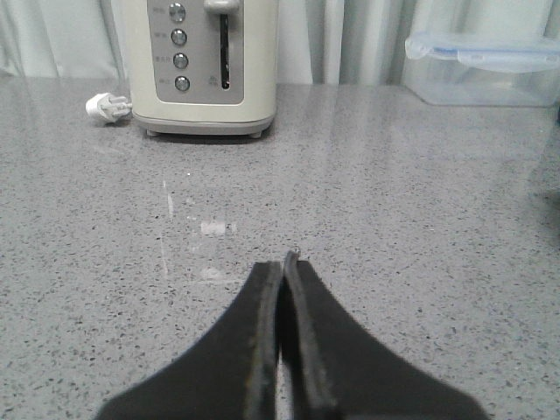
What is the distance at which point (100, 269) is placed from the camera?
0.868ft

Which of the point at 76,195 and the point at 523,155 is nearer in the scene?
the point at 76,195

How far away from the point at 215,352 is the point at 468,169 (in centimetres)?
39.5

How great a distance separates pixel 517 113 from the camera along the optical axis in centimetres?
57.6

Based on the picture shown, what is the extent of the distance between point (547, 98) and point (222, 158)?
1.530 feet

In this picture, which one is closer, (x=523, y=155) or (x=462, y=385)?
(x=462, y=385)

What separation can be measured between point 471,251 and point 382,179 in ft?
0.367

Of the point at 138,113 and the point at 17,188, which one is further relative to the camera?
the point at 138,113

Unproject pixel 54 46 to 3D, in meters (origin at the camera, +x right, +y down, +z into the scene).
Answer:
(-0.327, -0.208, 0.626)

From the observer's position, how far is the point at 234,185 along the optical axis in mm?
367

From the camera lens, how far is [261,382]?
65mm

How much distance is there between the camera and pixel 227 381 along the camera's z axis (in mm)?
64

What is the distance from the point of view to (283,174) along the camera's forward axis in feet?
1.278

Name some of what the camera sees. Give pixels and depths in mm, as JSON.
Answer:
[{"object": "white plug", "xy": [106, 107], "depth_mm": 458}]

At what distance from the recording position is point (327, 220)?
323 millimetres

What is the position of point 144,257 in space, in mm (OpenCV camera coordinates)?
(-87, 43, 276)

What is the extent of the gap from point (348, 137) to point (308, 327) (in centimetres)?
41.0

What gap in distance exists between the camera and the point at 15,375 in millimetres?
197
